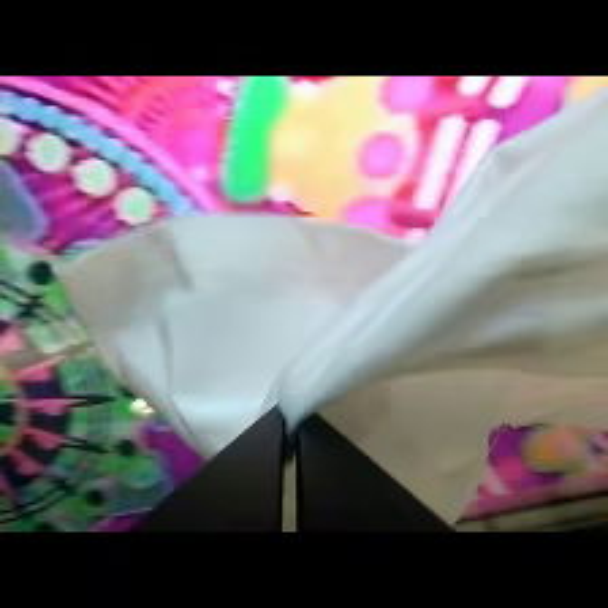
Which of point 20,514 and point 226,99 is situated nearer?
point 226,99

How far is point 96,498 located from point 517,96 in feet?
0.987

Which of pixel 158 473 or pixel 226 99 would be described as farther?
pixel 158 473

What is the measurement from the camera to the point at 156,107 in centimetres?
26.5

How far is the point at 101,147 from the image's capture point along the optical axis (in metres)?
0.276

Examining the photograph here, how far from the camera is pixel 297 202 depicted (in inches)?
10.84

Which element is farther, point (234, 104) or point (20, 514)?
point (20, 514)

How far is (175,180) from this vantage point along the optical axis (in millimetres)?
278

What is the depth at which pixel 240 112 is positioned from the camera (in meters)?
0.261

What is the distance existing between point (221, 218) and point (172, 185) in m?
0.025

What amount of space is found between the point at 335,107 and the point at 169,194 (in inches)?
3.15

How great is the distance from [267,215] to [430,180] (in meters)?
0.069

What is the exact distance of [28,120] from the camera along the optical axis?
27.4 cm

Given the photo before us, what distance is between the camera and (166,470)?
1.174 feet

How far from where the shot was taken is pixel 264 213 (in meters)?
0.280

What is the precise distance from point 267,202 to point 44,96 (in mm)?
101

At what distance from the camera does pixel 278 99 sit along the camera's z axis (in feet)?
0.839

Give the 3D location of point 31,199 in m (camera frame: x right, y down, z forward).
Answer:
(-0.113, -0.052, 0.291)

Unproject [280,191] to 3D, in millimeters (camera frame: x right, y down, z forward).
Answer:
(-1, -52, 274)

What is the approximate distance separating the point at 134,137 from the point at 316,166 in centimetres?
7.7

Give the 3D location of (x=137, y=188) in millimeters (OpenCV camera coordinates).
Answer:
(-63, -55, 282)
